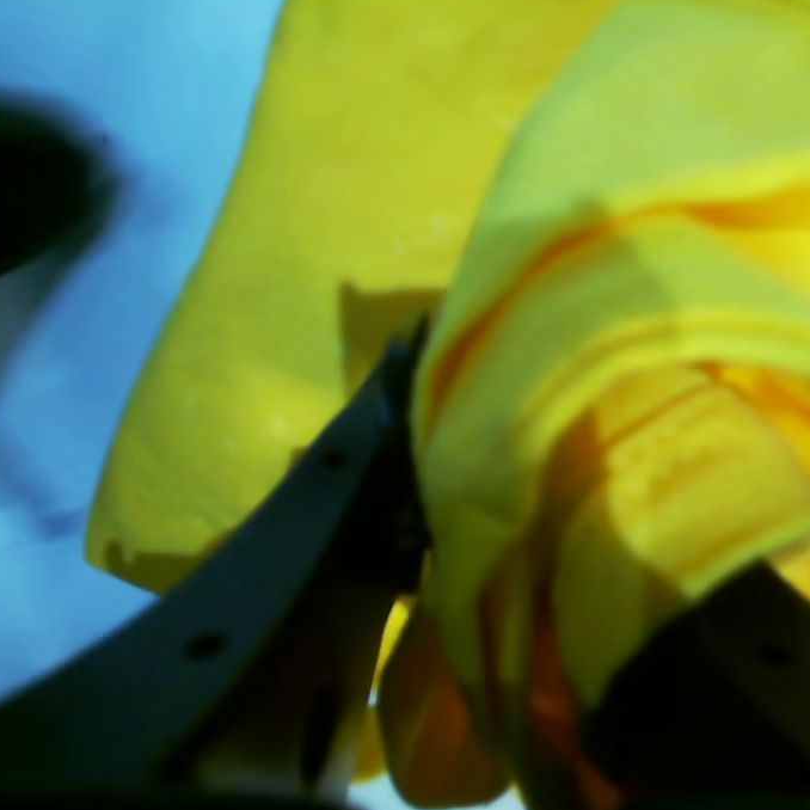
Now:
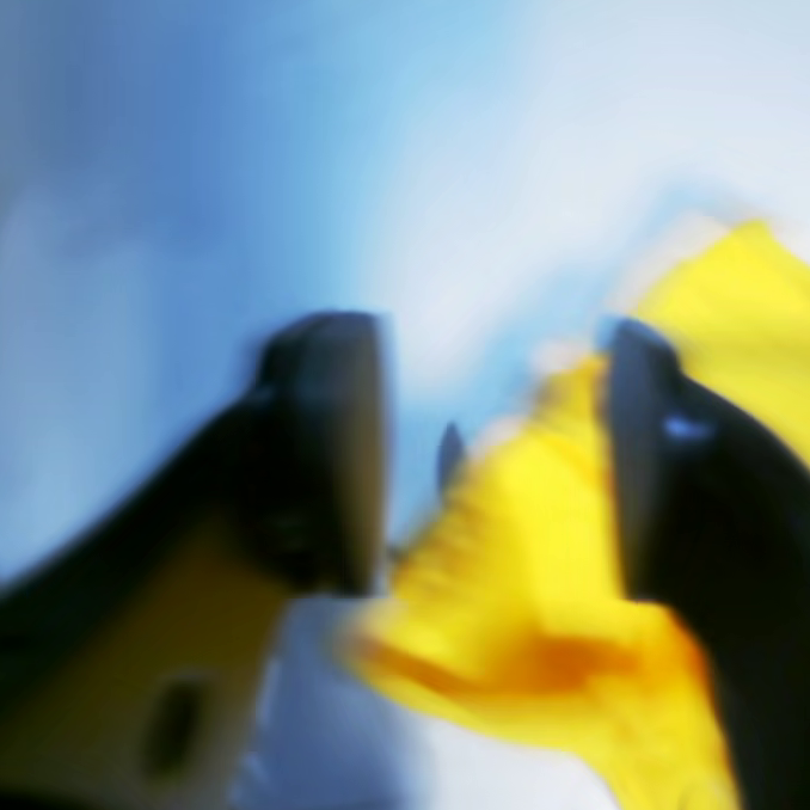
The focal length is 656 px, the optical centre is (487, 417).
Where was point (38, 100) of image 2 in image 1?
out of view
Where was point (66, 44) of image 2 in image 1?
out of view
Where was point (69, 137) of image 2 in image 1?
out of view
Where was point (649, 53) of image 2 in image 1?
out of view
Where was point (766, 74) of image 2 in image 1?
out of view
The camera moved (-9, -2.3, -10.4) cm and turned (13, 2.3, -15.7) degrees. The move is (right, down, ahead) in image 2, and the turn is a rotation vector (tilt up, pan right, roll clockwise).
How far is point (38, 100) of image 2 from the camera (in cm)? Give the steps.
Same point in image 1: out of view, so can't triangulate
Estimated depth ~ 32.1 cm
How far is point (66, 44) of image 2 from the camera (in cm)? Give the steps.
Same point in image 1: out of view, so can't triangulate
Estimated depth ~ 32.2 cm
